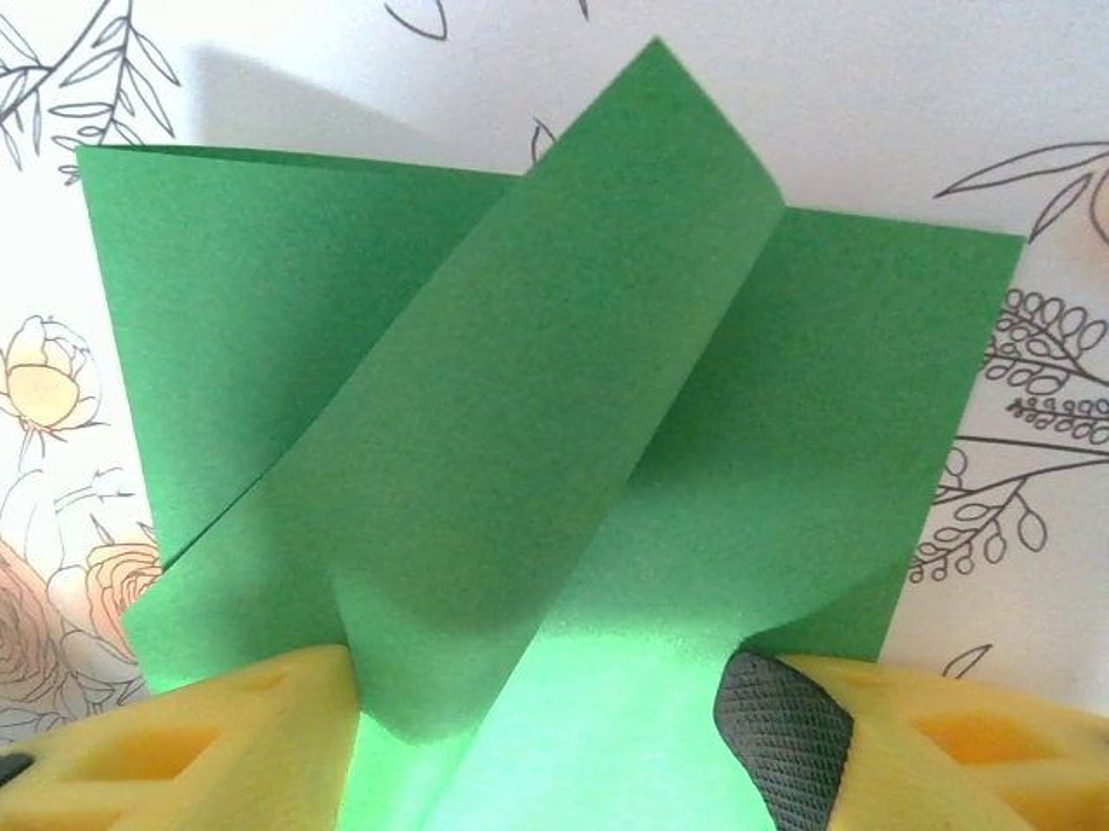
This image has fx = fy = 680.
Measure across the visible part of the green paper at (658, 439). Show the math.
Actual span ~ 10.6 cm
Edges: (151, 488), (960, 410)
Span in pixels = sqrt((960 - 151)**2 + (488 - 410)**2) = 813 px
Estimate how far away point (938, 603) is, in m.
0.079
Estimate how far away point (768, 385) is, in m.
0.075
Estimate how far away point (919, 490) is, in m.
0.075
